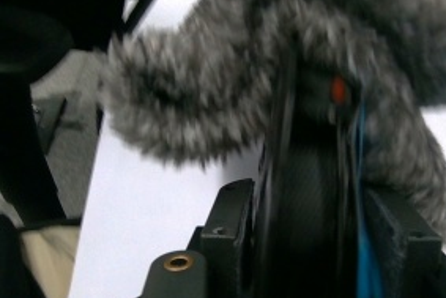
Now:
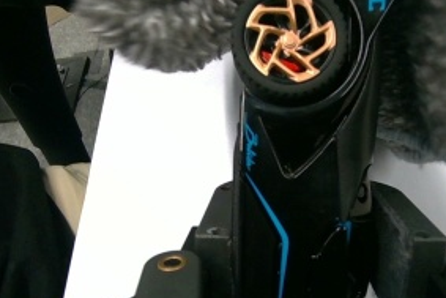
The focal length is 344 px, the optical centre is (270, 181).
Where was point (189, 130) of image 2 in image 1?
[171, 215]
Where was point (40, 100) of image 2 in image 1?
[19, 162]
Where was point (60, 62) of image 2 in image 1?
[36, 103]
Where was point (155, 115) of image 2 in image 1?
[138, 200]
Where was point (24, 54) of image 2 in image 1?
[7, 121]
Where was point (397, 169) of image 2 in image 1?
hidden
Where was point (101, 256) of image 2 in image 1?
out of view
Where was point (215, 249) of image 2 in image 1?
on the gripper
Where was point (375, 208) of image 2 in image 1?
on the gripper
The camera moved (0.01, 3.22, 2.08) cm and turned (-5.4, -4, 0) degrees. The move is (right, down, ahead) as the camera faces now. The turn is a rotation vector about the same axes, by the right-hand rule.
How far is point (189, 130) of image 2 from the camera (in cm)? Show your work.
Match in image 1: (171, 215)
Lens distortion: small
Without the rotation = (171, 215) rotated by (5.4, 4, 0) degrees = (197, 182)
Parallax in y = 182 − 130 = 52 px
Pixels from centre = 182 − 181 = 1 px
Depth = (focal length × move down − pixels from centre × move ahead) / parallax = (344 × 3.22 − 1 × 2.08) / 52 = (1107.68 − 2.08) / 52 = 1105.6 / 52 = 21.3 cm
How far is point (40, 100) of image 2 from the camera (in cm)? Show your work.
Match in image 1: (19, 162)
Lens distortion: small
Without the rotation = (19, 162) rotated by (5.4, 4, 0) degrees = (52, 131)
Parallax in y = 131 − 100 = 31 px
Pixels from centre = 131 − 181 = -50 px
Depth = (focal length × move down − pixels from centre × move ahead) / parallax = (344 × 3.22 − (-50) × 2.08) / 31 = (1107.68 − (-104)) / 31 = 1211.68 / 31 = 39.1 cm
